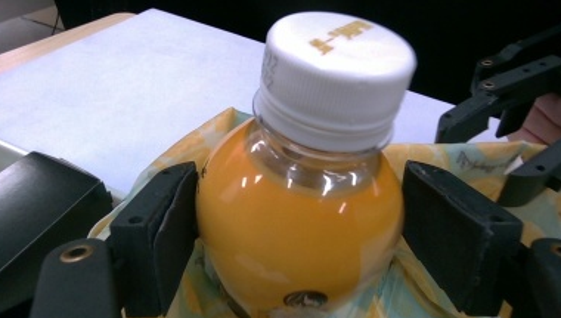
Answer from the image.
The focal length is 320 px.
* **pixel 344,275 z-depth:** 6.6 centimetres
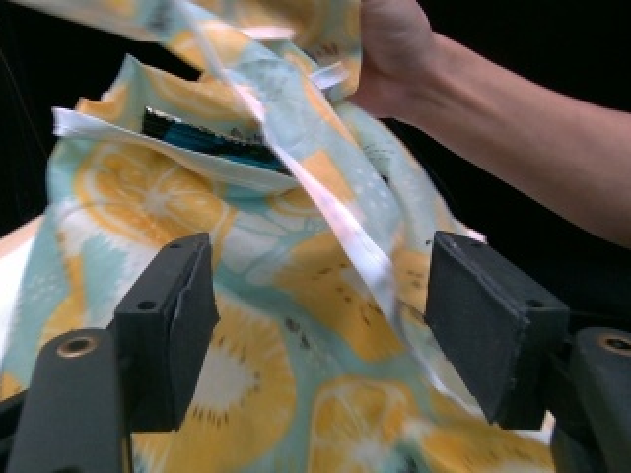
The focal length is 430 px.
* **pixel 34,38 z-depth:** 120.7 centimetres
